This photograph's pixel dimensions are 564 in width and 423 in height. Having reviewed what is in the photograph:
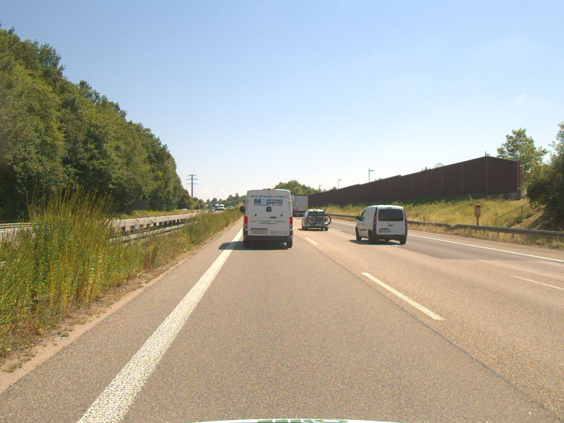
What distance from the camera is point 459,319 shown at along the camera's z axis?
8271 millimetres

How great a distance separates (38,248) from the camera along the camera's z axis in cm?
875

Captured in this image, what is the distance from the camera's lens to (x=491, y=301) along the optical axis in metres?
9.97

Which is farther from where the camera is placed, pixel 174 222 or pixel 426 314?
pixel 174 222

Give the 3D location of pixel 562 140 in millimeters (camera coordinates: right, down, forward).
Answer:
(15831, -3837, 32399)

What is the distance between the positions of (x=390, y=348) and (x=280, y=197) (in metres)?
15.0

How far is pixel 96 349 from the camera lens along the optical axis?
6.27 metres

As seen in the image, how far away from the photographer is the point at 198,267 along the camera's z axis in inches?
601

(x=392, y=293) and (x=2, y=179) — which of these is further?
(x=2, y=179)

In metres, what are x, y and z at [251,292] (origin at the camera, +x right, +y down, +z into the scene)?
(-0.57, 1.45, 10.73)

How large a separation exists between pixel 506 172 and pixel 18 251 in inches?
1909

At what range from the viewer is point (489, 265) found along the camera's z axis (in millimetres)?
16740

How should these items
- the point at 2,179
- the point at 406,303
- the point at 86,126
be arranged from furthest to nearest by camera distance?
the point at 86,126 → the point at 2,179 → the point at 406,303

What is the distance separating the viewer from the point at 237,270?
47.1 feet

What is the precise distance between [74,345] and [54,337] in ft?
2.35

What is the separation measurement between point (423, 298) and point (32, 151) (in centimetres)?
5189

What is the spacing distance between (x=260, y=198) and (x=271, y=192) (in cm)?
45

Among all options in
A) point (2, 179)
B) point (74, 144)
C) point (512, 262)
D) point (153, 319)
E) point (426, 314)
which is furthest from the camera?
point (74, 144)

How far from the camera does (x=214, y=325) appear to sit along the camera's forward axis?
301 inches

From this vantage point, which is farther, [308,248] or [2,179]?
[2,179]

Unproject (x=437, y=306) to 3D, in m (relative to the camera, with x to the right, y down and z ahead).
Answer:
(2.57, 1.48, 9.42)

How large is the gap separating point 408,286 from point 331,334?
510 cm

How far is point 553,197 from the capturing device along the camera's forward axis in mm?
32983
